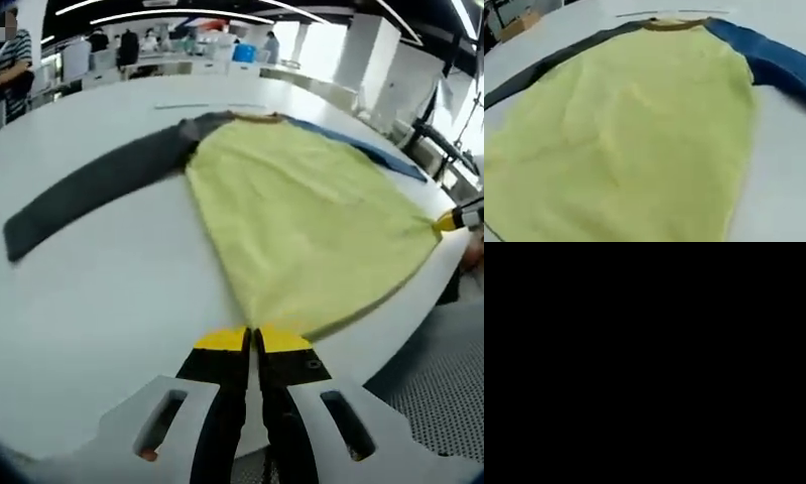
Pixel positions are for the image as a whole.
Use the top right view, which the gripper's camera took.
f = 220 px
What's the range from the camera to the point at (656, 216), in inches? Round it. 5 inches
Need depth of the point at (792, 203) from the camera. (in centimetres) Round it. 11 centimetres
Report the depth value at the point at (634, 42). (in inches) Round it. 14 inches
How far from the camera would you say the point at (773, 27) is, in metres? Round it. 0.33 metres
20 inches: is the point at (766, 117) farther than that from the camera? no
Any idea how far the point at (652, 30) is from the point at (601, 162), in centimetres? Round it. 29 centimetres
